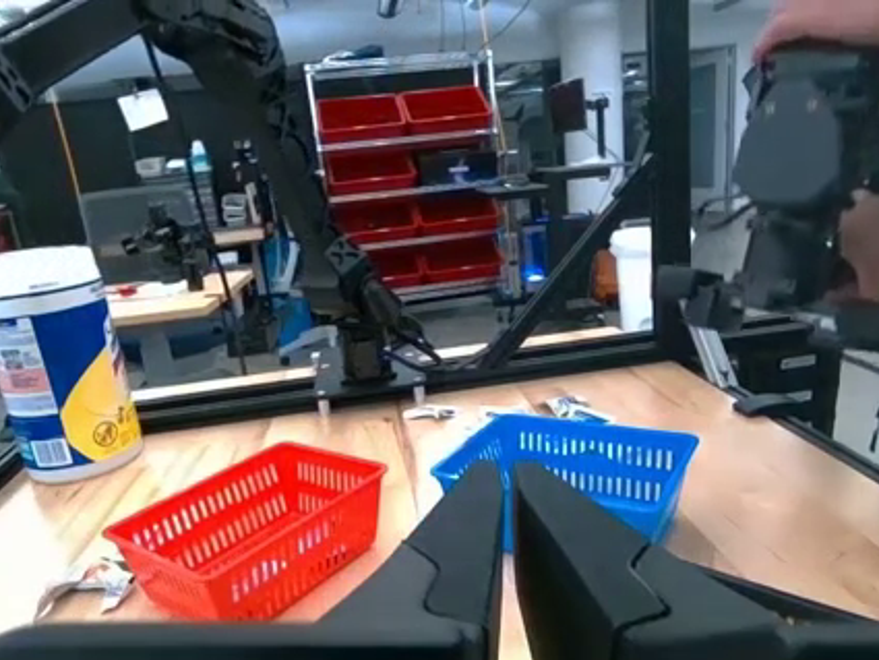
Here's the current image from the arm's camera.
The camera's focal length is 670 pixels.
Left or right of the gripper: the red basket near <228, 524>?
left
In this wrist-cam shot, should you move up or down to point straight at the red basket near <228, 524>?
down
What's the along-axis gap between the gripper tips and the red basket near <228, 524> (metres)?
0.315 m
